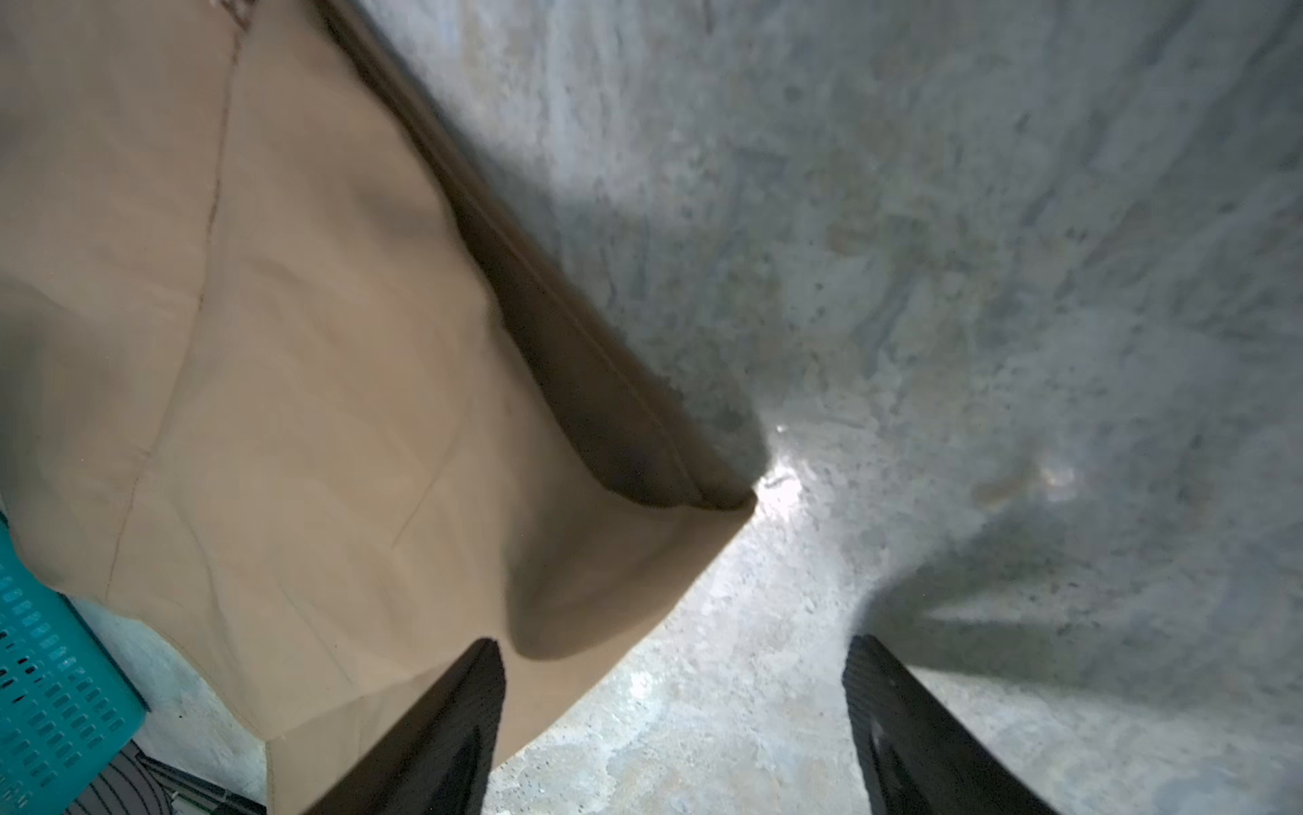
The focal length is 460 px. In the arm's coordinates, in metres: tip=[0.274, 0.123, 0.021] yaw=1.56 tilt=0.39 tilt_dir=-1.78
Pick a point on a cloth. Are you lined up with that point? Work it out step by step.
Cloth: at (341, 451)
Spot straight below the gripper: (688, 601)
Error right in the picture ≈ -0.103 m
Error up in the picture ≈ 0.022 m
Picture right, in the arm's axes = (cos(yaw), sin(yaw)) = (cos(1.56), sin(1.56)) = (0.011, 1.000)
Picture up, in the arm's axes = (-sin(yaw), cos(yaw)) = (-1.000, 0.011)
Move = error right * picture right + error up * picture up = -0.103 * (0.011, 1.000) + 0.022 * (-1.000, 0.011) = (-0.023, -0.103) m
New position = tip + move = (0.274, 0.123) + (-0.023, -0.103) = (0.251, 0.020) m
Length of the move = sqrt((-0.023)^2 + (-0.103)^2) = 0.106 m
Lined up (within 0.02 m)? 0.106 >= 0.02, so no
